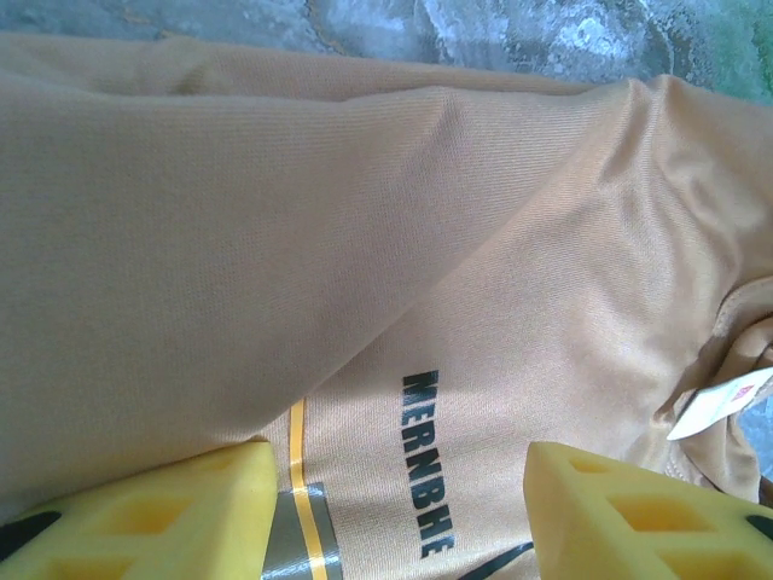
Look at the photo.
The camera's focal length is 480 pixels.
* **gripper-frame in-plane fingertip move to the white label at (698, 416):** Right: 0.108 meters and down: 0.041 meters.
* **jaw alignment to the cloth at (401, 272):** Right: 0.000 meters and up: 0.036 meters.
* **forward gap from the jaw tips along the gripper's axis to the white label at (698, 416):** 0.065 meters.
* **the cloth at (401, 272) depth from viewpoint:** 0.090 meters.
